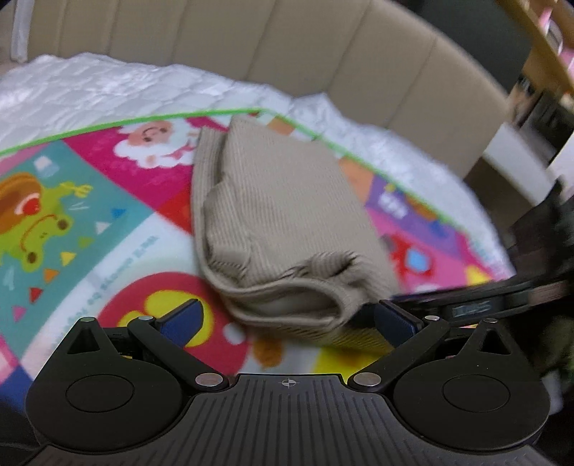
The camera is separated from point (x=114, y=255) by 19 cm.
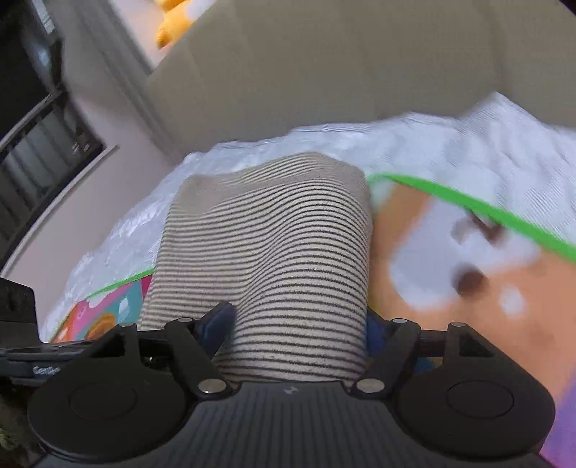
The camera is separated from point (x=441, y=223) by 18 cm.
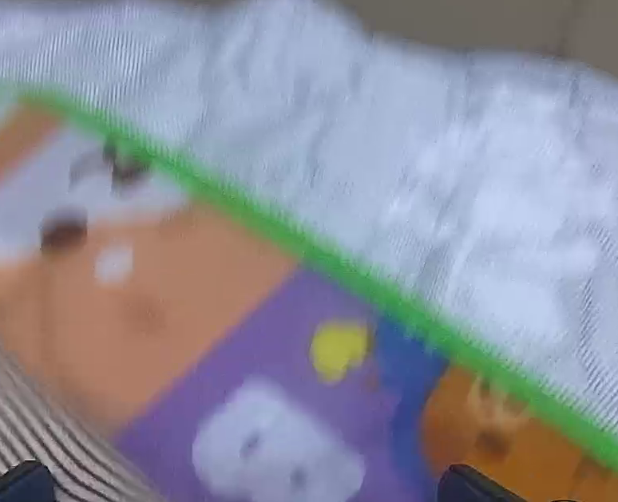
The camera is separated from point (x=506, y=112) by 33 cm.
